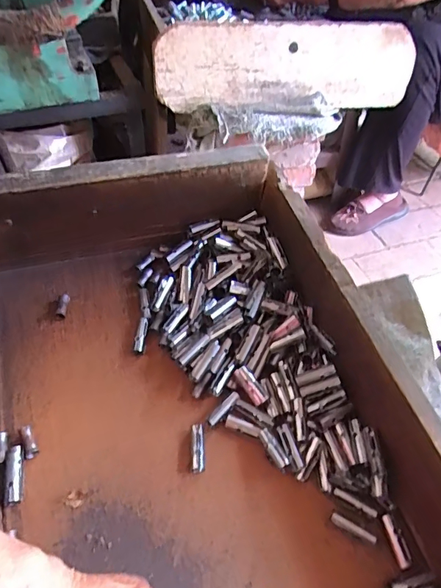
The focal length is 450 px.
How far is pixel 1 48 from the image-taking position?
26.48 inches

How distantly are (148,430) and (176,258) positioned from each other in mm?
182

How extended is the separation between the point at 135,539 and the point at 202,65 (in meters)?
0.747

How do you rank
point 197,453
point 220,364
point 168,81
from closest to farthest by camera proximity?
point 197,453
point 220,364
point 168,81

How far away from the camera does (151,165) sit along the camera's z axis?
1.395 ft

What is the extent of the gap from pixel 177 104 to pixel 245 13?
0.239 meters

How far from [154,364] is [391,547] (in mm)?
247

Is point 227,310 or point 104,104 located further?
point 104,104

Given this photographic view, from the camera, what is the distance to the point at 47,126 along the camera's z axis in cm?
88.5

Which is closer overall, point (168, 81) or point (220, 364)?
point (220, 364)

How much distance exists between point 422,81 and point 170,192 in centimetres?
79.9

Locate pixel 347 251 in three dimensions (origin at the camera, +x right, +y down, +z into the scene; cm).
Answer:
(32.6, -10.9, 114.8)

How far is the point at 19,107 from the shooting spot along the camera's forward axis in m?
0.758

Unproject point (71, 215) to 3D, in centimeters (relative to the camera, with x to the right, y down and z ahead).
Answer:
(-14.5, -7.6, 43.5)

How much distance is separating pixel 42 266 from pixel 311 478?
0.341m

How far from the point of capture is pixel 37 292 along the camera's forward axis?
45.7cm

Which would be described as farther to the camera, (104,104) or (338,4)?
(338,4)

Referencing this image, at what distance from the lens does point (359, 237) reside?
1.188 meters

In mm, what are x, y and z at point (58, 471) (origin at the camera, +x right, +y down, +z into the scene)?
(-132, 145, 363)

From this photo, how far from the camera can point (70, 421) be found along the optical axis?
0.387 m

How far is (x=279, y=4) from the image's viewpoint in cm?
109.9

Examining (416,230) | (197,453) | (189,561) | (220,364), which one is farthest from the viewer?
(416,230)

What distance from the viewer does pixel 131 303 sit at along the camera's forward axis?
1.522ft
